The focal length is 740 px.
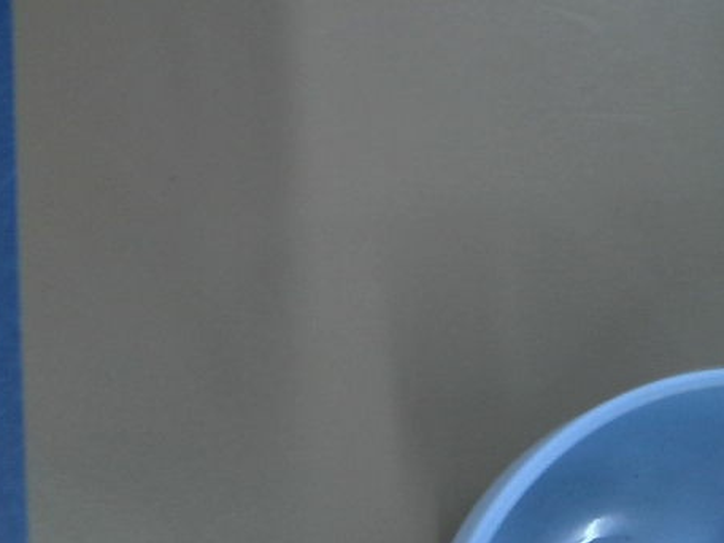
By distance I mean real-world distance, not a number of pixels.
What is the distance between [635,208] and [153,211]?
129 millimetres

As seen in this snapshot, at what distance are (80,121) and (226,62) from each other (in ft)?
0.13

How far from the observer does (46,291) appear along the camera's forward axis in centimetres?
18.6

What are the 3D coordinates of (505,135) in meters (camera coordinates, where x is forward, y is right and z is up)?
(0.201, 0.039, 0.037)

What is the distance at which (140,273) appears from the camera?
0.19 meters

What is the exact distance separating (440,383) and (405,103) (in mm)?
75

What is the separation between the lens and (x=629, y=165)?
203 millimetres

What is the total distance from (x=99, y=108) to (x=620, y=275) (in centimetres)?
14.5

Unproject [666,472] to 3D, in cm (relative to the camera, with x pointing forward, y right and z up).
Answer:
(17.8, 7.4, -4.9)

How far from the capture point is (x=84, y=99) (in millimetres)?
192

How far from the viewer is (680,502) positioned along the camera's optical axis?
0.18 metres

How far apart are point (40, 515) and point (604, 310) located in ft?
0.51

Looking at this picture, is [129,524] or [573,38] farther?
[573,38]

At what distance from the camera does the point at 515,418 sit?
0.632 ft

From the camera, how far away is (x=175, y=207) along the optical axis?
19.1cm

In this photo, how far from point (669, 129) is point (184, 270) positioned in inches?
5.39

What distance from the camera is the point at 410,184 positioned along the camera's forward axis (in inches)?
7.77

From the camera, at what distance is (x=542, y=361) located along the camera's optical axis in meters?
0.20

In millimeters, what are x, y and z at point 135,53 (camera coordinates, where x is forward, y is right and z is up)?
(195, -59, 57)
